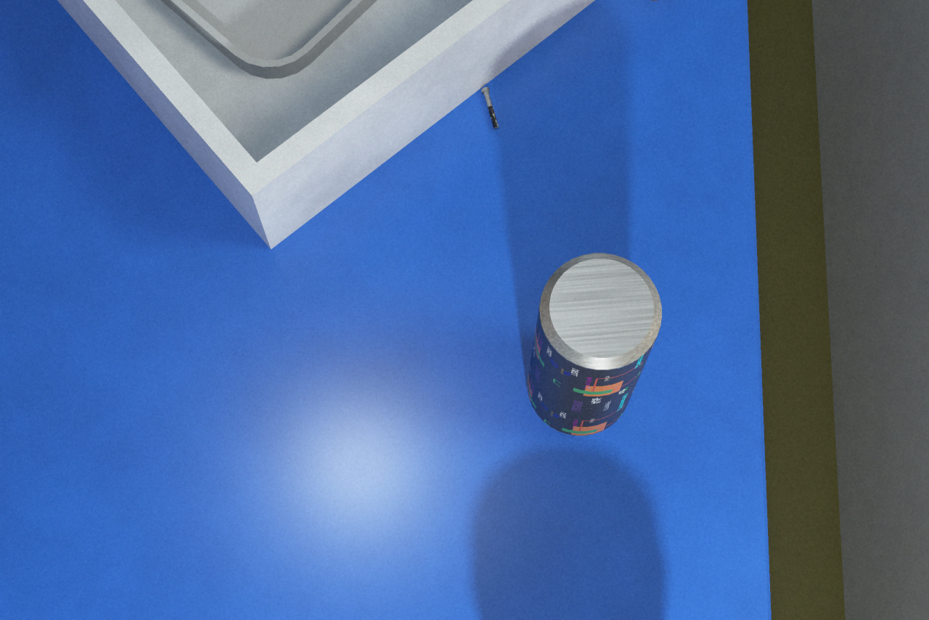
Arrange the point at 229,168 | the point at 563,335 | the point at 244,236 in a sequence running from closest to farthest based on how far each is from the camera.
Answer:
the point at 563,335 → the point at 229,168 → the point at 244,236

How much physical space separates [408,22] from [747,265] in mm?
230

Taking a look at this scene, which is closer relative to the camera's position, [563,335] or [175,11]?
[563,335]

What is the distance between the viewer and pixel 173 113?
2.480 ft

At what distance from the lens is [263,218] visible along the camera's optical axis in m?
0.75

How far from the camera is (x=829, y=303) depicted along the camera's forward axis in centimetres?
161.4

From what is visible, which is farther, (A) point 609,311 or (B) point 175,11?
(B) point 175,11

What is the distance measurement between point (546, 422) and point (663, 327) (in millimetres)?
82

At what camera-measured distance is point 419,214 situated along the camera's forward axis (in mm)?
798

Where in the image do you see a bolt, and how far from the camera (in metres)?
(490,107), 0.813 metres

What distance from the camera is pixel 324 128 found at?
2.398 ft

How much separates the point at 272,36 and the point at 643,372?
0.28m

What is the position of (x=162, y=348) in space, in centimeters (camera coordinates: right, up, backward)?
(-15.7, -2.0, -77.5)

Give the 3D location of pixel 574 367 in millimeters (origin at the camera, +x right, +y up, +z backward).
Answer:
(47, -25, -643)

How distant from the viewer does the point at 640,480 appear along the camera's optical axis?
2.474 ft

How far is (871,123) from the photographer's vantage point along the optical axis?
4.797 feet

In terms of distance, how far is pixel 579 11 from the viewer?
2.735 ft

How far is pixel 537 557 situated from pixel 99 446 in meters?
0.23
